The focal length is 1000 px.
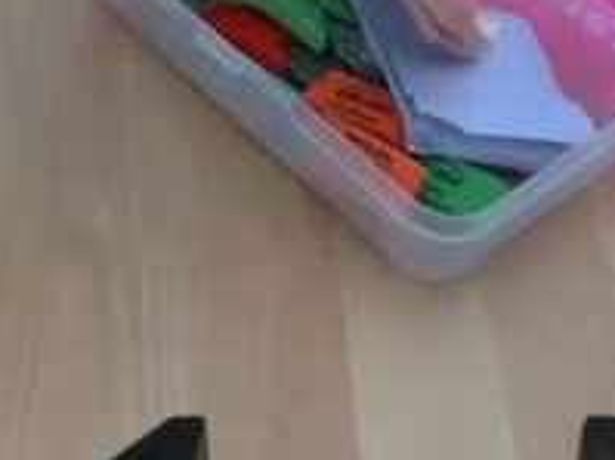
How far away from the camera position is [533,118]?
0.33 metres

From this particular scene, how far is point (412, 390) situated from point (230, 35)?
5.79 inches

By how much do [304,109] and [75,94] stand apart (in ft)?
0.32

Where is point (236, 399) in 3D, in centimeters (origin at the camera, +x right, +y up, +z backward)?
(-2.1, -4.9, -28.7)

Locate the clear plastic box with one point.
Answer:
(227,91)

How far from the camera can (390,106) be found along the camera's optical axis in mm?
338

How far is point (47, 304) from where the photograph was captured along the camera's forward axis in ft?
0.99

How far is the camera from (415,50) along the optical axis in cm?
34.4

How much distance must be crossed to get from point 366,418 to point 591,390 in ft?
0.24

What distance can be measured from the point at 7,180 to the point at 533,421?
18.6 cm

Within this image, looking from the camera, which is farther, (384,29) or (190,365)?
(384,29)

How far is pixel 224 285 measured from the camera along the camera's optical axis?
0.31 metres

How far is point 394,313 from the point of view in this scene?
31.5 centimetres

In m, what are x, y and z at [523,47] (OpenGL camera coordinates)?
(0.075, 0.063, -0.354)

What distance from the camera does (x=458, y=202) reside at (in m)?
0.31

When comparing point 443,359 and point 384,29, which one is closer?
point 443,359

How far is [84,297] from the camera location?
30.4 cm
